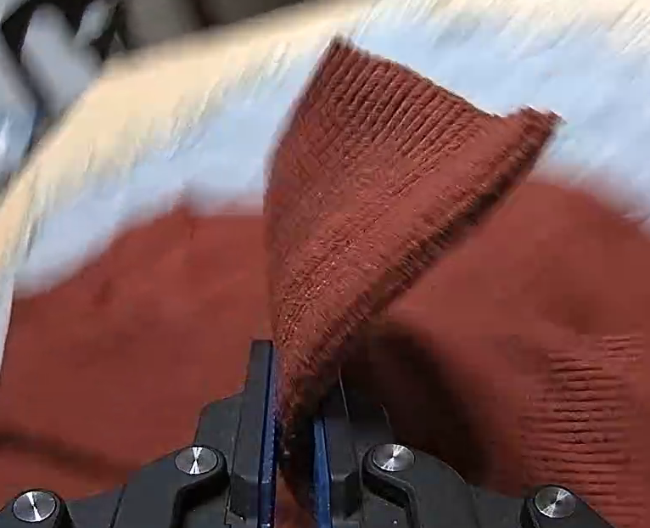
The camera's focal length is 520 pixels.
### How far is the point at [20, 418] from me, looking through this camera? In millimeters, please.
approx. 220 millimeters

### I want the one farther from the camera, the point at [56, 192] or the point at [161, 84].
the point at [161, 84]

### depth from camera for the point at [188, 238]
In millimeters, please.
approx. 273 millimeters

### How far is the point at [225, 220] from where the picture was taken? In millimeters, please.
approx. 273 millimeters

### From where this photo was taken, how far away is the point at [82, 225]? In millimeters, please.
approx. 349 millimeters

### Is distance camera to the point at [151, 146] smaller than 200 millimeters?
nope

### What is the true 3D distance from the point at [188, 238] to the point at [225, 220]? In millimeters, please.
approx. 22 millimeters

### distance the point at [20, 418] and the point at [82, 225]
In millimeters, please.
approx. 169 millimeters

